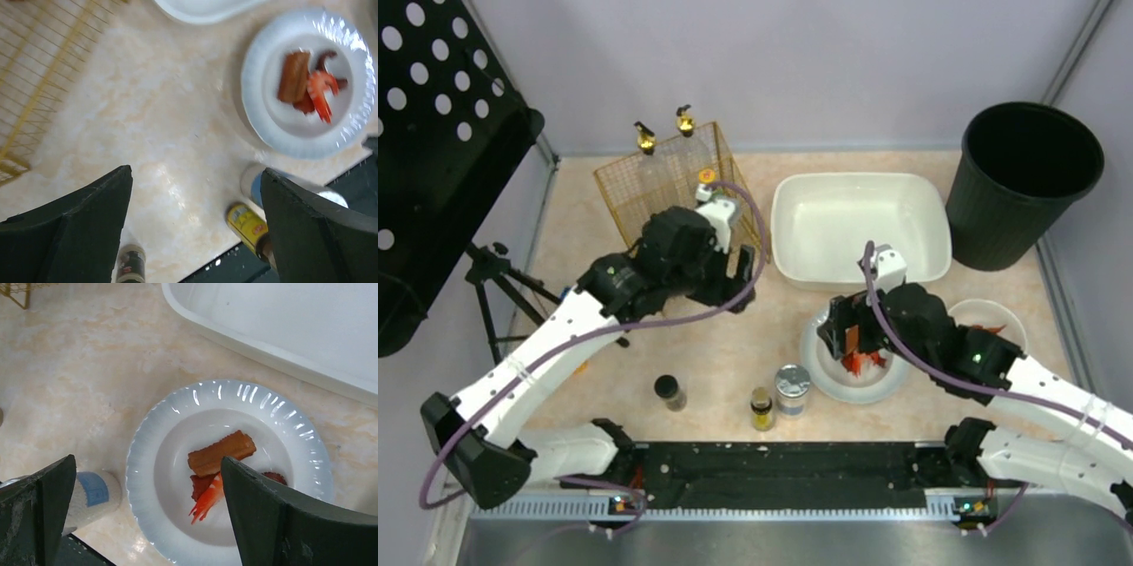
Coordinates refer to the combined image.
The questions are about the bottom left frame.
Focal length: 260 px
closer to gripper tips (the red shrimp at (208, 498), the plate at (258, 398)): The red shrimp.
